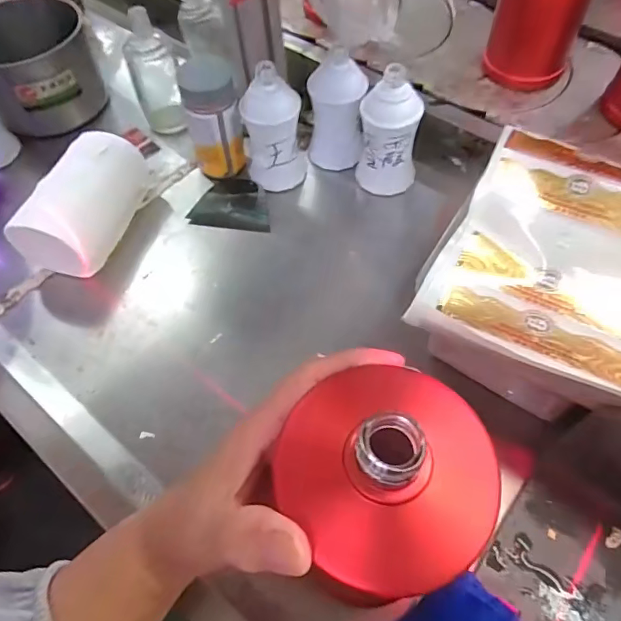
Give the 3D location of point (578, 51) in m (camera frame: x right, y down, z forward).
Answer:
(0.302, -0.293, 0.548)

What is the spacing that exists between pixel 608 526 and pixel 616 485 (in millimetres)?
31

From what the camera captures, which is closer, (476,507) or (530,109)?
(476,507)

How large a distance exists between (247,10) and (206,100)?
0.09 metres

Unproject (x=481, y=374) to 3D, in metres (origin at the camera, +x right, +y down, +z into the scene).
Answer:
(0.130, 0.049, 0.371)

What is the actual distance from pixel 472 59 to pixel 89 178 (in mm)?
452

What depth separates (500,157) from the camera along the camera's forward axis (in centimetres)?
42.6

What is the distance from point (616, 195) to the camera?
15.90 inches

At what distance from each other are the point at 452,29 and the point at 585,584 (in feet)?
1.95

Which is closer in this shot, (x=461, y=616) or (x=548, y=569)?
(x=461, y=616)

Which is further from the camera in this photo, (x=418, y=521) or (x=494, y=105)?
(x=494, y=105)

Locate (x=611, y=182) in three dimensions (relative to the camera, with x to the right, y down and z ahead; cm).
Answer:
(25.2, -10.7, 40.7)

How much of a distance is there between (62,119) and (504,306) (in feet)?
1.74

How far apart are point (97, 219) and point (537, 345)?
384 millimetres

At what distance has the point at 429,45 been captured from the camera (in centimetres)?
58.1

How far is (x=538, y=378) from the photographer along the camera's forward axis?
33.7 centimetres

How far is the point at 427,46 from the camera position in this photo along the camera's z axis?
1.900 ft

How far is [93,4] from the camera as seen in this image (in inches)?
28.42

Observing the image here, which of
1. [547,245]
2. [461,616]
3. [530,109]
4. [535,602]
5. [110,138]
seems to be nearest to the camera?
[461,616]

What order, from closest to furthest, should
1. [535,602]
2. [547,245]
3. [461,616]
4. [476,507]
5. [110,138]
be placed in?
[476,507], [461,616], [535,602], [547,245], [110,138]

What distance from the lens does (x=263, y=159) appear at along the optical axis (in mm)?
479

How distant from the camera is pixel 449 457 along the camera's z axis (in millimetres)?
200

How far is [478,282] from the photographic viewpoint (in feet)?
1.19
